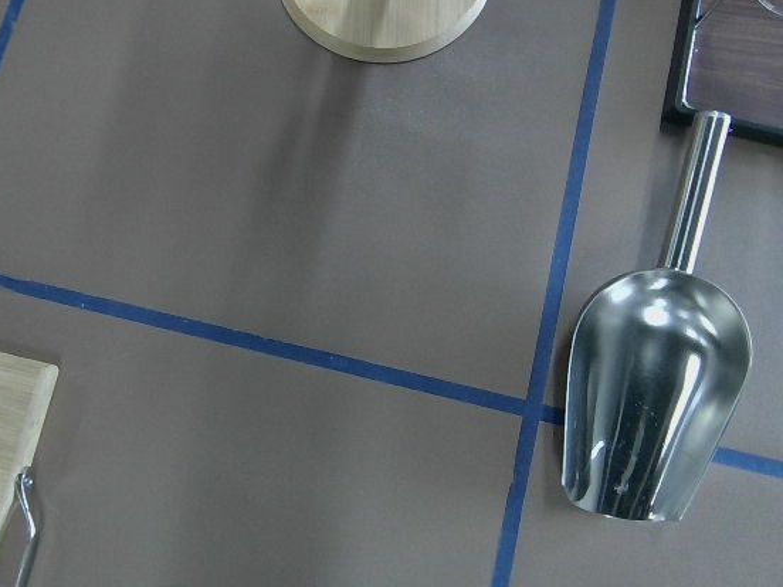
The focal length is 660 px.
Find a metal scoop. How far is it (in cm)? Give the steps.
Position in the image: (661, 342)
Opposite edges: (598, 292), (750, 343)
Size in the image = √((750 − 598)² + (343 − 292)²) = 160 px
Actual size ≈ 8.5 cm
Distance = focal length × actual size / size in the image = 660 × 8.5 / 160 = 35.1 cm
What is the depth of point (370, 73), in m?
0.444
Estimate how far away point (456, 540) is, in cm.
38.7
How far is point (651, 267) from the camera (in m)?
0.415
